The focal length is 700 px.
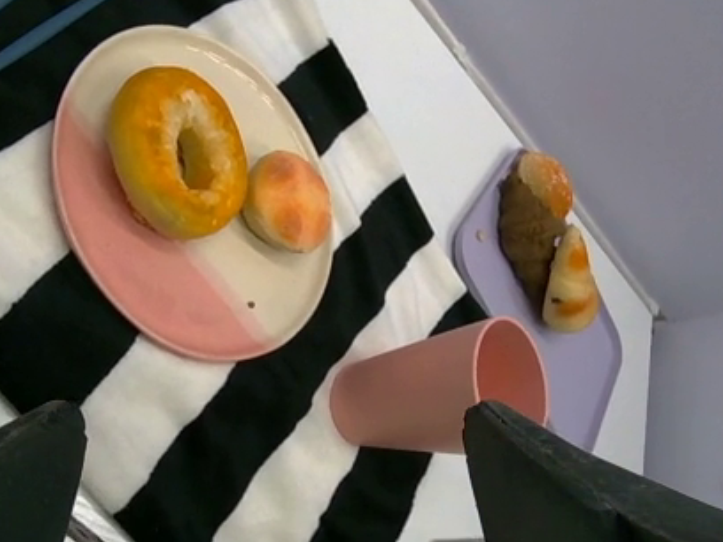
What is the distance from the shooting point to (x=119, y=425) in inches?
13.84

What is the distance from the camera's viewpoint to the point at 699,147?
0.806 m

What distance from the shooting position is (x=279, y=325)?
0.449m

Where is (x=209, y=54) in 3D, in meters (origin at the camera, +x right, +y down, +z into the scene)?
(-0.098, -0.139, 0.455)

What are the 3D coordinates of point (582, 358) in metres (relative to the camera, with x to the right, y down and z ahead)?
(0.249, 0.101, 0.801)

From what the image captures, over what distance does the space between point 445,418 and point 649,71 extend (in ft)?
1.644

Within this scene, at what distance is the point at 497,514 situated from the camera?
131 mm

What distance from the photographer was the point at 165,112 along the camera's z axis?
37.3cm

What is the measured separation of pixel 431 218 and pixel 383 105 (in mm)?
107

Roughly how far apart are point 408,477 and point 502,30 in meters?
0.470

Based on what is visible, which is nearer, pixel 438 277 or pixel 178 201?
pixel 178 201

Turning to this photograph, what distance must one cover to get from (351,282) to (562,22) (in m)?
0.380

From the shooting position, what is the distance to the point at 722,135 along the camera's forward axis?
786 millimetres

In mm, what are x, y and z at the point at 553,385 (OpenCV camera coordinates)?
(201, 121, 740)

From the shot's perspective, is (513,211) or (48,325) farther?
(513,211)

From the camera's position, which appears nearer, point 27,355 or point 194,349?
point 27,355

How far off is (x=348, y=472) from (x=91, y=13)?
32.8 centimetres

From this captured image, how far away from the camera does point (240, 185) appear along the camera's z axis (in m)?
0.406

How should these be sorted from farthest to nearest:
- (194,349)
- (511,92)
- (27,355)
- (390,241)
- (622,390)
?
(622,390) → (511,92) → (390,241) → (194,349) → (27,355)

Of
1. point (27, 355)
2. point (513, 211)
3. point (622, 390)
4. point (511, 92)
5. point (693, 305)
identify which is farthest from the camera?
point (693, 305)

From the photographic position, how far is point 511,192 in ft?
2.384

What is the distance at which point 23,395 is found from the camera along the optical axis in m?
0.318

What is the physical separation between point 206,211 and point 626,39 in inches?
20.30
